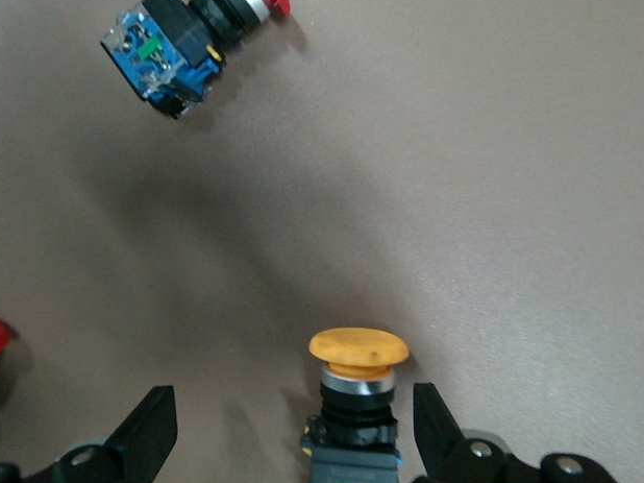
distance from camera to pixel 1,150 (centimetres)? Approx. 20.2 cm
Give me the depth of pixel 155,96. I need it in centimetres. Approx. 17.1 cm
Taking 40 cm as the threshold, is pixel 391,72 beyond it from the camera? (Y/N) N
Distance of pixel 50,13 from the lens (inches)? Approx. 8.0 in
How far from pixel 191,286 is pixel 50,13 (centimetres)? Approx. 15.8 cm
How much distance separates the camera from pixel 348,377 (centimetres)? Approx. 14.7 cm
